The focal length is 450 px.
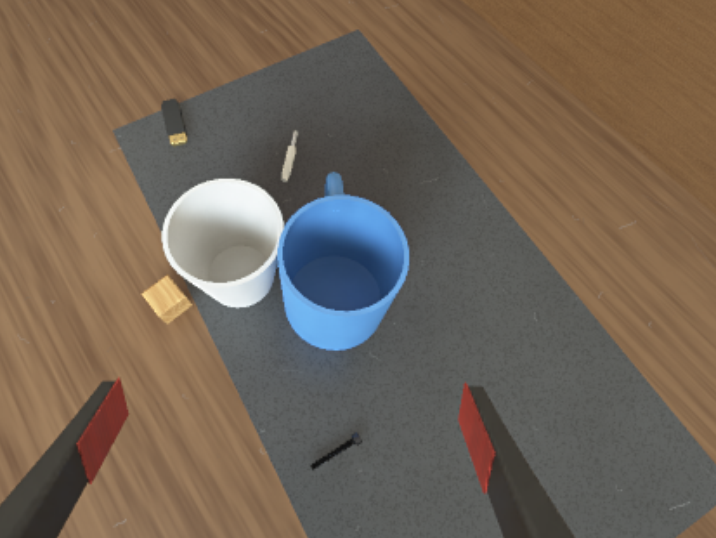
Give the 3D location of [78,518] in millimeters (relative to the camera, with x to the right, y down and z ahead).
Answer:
(-181, 160, 276)

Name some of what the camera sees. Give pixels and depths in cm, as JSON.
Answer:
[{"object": "bolt", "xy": [337, 452], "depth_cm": 30.3}, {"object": "mug", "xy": [340, 268], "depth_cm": 35.3}, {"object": "cube", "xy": [167, 299], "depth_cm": 31.1}, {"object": "cup", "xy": [224, 240], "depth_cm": 33.8}, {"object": "plug", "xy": [290, 158], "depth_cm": 38.2}]

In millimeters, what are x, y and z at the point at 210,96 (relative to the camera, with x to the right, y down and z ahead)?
(-140, -162, 406)

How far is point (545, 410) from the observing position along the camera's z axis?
0.336m

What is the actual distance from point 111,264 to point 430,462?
278 millimetres

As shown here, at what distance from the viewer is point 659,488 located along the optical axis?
1.070 ft

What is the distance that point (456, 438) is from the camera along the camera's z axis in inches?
12.66

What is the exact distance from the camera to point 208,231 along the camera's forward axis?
0.319 meters

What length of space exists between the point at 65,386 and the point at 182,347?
0.281 feet

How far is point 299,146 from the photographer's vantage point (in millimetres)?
396

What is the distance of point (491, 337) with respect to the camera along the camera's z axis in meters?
0.351

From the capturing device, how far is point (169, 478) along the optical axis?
0.291 m

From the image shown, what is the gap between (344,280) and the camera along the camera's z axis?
35.0cm

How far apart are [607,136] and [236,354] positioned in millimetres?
378
